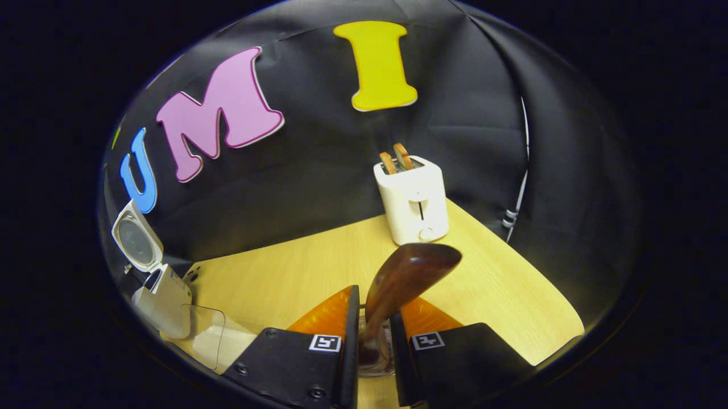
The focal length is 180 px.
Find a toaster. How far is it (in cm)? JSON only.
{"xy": [412, 199], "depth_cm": 29.8}
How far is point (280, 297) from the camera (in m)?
0.319
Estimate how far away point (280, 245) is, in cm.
54.1
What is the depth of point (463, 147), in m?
0.404
